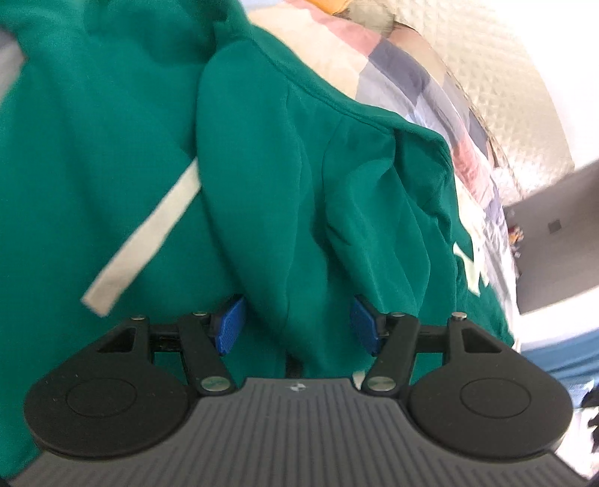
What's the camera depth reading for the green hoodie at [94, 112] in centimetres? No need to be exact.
About 13 cm
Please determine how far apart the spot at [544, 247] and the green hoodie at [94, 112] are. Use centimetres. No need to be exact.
About 189 cm
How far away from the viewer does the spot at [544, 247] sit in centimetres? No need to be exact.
About 120 cm
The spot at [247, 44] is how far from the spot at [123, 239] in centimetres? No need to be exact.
About 22 cm
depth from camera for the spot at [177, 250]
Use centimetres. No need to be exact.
About 16 cm
